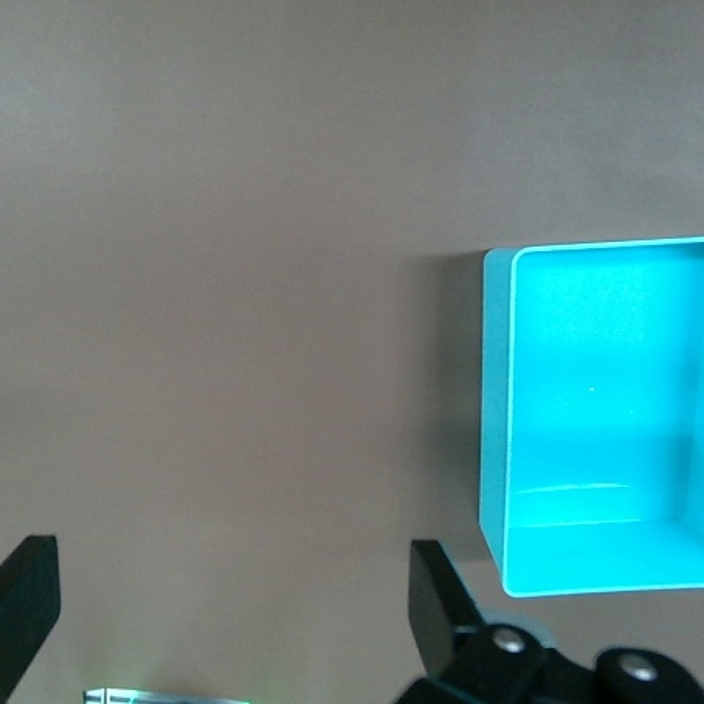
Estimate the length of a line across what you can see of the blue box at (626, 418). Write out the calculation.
True span ≈ 32.6 cm
Endpoints: (626, 242), (626, 590)
Apparent span = 590 − 242 = 348 px
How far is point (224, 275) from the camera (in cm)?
58.5
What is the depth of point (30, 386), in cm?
61.3
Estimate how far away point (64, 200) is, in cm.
56.9
